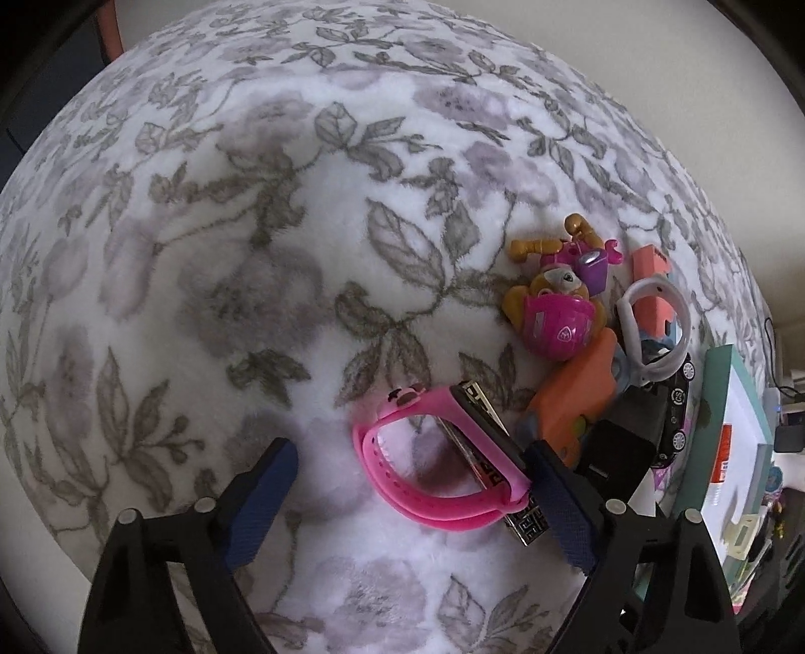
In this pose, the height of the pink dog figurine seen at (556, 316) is 36 mm.
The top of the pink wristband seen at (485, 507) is 36 mm above the bed.
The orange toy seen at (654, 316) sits 144 mm from the camera.
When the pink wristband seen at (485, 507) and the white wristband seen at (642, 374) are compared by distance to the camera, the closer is the pink wristband.
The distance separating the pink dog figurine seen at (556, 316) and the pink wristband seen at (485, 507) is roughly 77 mm.
